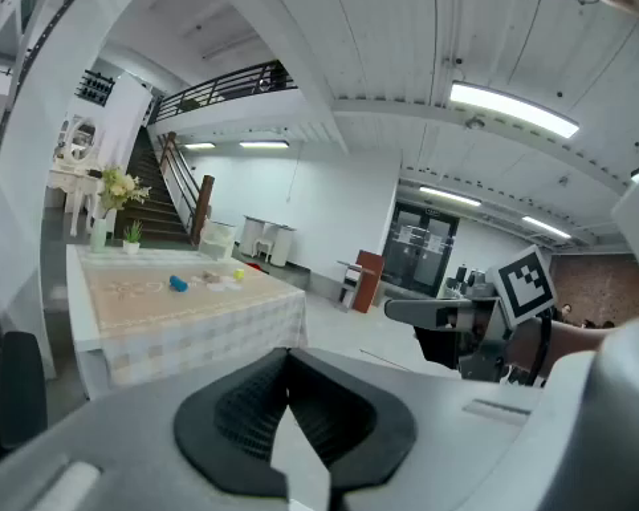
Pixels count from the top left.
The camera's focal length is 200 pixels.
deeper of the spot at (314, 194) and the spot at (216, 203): The spot at (216, 203)
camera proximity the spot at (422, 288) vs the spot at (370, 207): The spot at (370, 207)
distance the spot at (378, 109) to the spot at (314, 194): 6 ft
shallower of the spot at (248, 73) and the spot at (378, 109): The spot at (378, 109)
